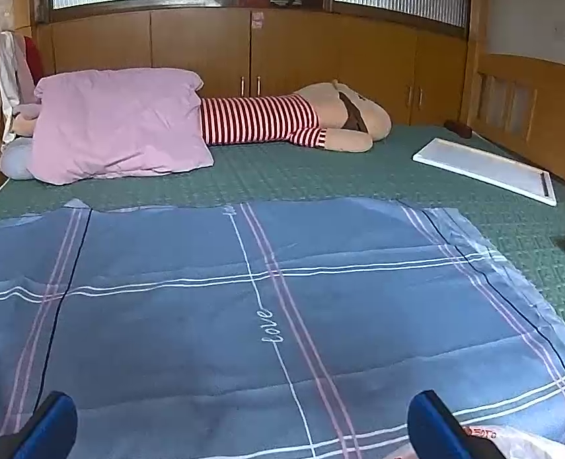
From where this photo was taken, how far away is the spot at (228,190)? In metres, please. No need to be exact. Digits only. 0.9
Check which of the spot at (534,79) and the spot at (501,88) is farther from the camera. spot at (501,88)
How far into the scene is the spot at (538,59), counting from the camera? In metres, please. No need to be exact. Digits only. 1.4
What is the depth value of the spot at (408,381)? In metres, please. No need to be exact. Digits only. 0.4
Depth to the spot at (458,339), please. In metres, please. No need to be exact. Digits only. 0.5
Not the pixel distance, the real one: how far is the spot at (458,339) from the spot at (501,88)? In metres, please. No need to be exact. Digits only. 1.5
